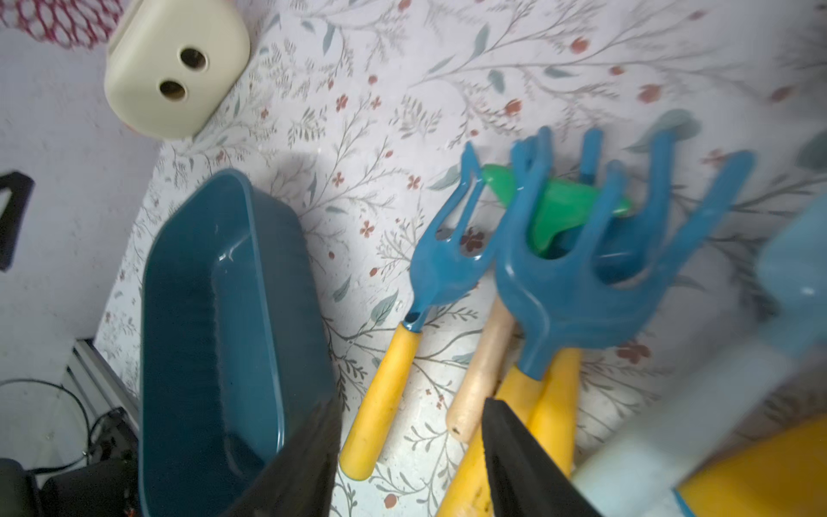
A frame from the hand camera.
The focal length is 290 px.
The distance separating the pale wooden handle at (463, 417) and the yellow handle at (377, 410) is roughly 5.5 cm.
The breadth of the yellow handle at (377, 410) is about 2.2 cm.
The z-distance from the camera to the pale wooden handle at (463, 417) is 16.7 cm.
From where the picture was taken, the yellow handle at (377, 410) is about 18.6 cm away.
